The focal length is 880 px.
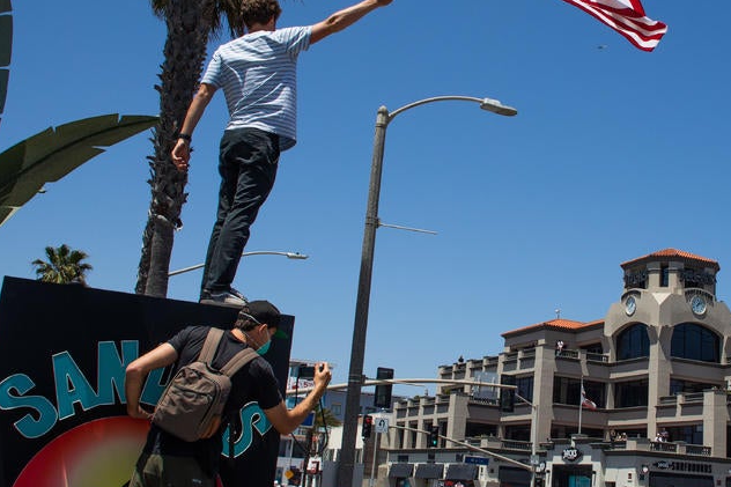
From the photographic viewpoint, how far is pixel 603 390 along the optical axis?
56674 millimetres

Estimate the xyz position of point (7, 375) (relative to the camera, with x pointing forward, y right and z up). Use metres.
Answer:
(4.32, -1.62, -0.62)

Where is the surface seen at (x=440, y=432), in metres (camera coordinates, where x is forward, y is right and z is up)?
(61.68, 5.33, -13.42)

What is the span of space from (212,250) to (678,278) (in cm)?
5328

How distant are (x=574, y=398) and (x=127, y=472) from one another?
2189 inches

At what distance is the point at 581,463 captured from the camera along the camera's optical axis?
1967 inches

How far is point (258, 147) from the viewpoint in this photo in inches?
213

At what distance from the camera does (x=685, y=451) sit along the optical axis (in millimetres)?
46769

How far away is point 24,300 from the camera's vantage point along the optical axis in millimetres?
4394

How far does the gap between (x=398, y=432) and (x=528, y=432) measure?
1280 cm

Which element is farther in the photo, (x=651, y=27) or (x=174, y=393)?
(x=651, y=27)

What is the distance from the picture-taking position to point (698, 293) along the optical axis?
5347cm

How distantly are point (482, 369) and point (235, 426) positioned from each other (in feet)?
193

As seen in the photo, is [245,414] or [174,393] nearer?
[174,393]

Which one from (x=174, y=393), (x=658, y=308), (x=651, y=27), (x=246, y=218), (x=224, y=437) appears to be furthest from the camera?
(x=658, y=308)

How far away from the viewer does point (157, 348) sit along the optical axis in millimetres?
4033

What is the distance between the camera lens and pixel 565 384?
5695cm

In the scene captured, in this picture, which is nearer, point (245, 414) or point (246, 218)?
point (245, 414)

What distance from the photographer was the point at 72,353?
441 centimetres

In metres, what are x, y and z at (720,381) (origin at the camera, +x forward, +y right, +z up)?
(53.24, 22.67, -8.81)

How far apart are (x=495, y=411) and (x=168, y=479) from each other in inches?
2325

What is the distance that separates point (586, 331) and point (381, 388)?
94.0ft

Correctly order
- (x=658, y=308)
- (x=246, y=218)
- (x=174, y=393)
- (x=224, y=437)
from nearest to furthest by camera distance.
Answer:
(x=174, y=393)
(x=224, y=437)
(x=246, y=218)
(x=658, y=308)
